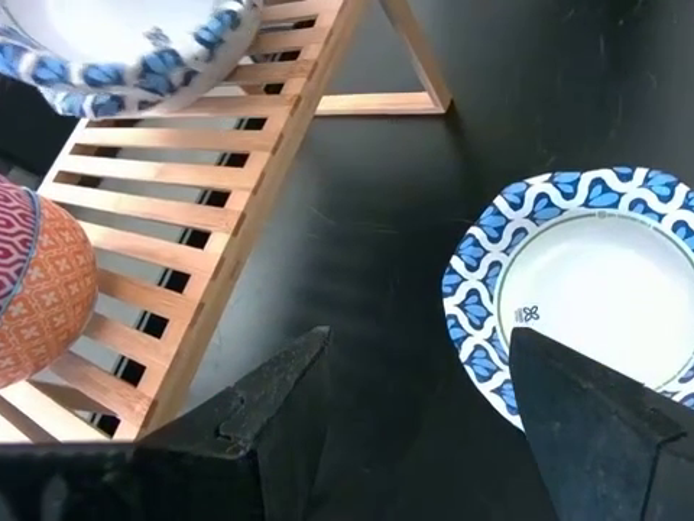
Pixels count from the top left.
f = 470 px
<question>Is the gap between the camera and the spot at pixel (x=68, y=238) smaller than 60 cm? Reply YES or NO.</question>
<answer>YES</answer>
<question>Give the depth of the spot at pixel (x=532, y=371) relative to the camera. Round it. Tell me briefly.</question>
<answer>Depth: 9 cm.</answer>
<question>what depth is the spot at pixel (x=269, y=29) at
Round it. Tell me briefly.</question>
<answer>Estimated at 34 cm.</answer>
